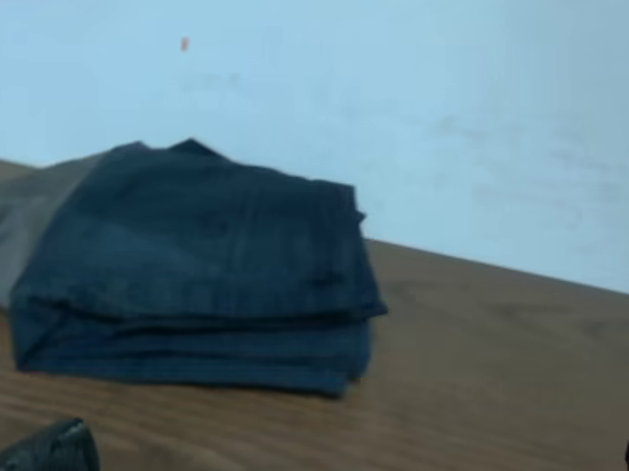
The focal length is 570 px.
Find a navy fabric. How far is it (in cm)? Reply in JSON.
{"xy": [196, 283], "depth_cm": 38.6}
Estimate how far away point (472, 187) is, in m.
0.604
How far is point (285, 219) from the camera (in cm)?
50.3
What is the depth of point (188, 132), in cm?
58.9
